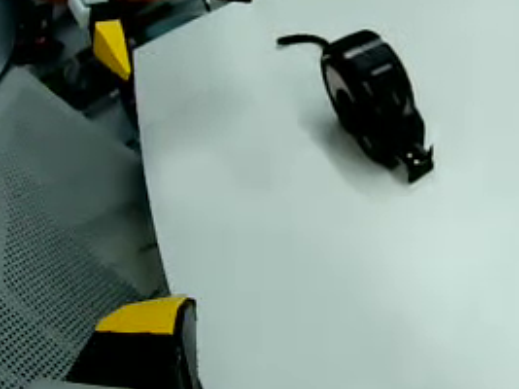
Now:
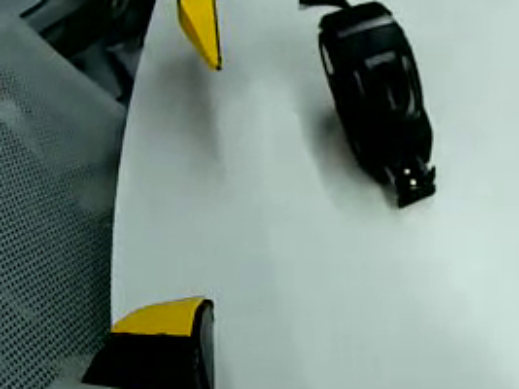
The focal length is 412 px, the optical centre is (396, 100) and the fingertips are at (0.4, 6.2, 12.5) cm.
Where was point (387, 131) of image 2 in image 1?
[391, 126]
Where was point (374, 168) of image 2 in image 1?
[382, 156]
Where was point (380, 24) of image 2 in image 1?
[375, 45]
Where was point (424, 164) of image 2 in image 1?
[421, 147]
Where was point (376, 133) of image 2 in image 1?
[383, 128]
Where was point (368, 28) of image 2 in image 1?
[367, 49]
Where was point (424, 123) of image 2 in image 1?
[417, 116]
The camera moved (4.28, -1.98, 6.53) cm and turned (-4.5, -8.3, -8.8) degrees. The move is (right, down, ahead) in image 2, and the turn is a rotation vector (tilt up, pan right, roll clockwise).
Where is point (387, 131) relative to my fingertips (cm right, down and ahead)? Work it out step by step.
Same point in image 1: (391, 126)
Lens distortion: small
With the camera's turn undone = (391, 126) rotated by (4.5, 8.3, 8.8) degrees = (449, 97)
Disparity in x = 449 - 387 = 62 px
Pixels from centre = 449 - 396 = 53 px
Depth = (focal length * move right - pixels from centre * move ahead) / disparity = (412 * 4.28 - 53 * 6.53) / 62 = (1763.36 - 346.09) / 62 = 1417.27 / 62 = 22.9 cm
Right of the camera = (x - centre x) * depth / focal length = (387 - 396) * 22.9 / 412 = -0.5 cm
Down from the camera = (y - centre y) * depth / focal length = (131 - 100) * 22.9 / 412 = 1.7 cm
From the fingertips = (right, down, depth) - fingertips = (-0.5, 1.7, 22.9) - (0.4, 6.2, 12.5) = (-0.9, -4.5, 10.4) cm
Is that point where the fingertips would close? no
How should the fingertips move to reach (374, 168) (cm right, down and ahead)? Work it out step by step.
Same point in image 1: (382, 156)
Lens distortion: small
With the camera's turn undone = (382, 156) rotated by (4.5, 8.3, 8.8) degrees = (436, 125)
Disparity in x = 436 - 374 = 62 px
Pixels from centre = 436 - 396 = 40 px
Depth = (focal length * move right - pixels from centre * move ahead) / disparity = (412 * 4.28 - 40 * 6.53) / 62 = (1763.36 - 261.2) / 62 = 1502.16 / 62 = 24.2 cm
Right of the camera = (x - centre x) * depth / focal length = (374 - 396) * 24.2 / 412 = -1.3 cm
Down from the camera = (y - centre y) * depth / focal length = (168 - 100) * 24.2 / 412 = 4.0 cm
From the fingertips = (right, down, depth) - fingertips = (-1.3, 4.0, 24.2) - (0.4, 6.2, 12.5) = (-1.7, -2.2, 11.7) cm
Is that point where the fingertips would close? no
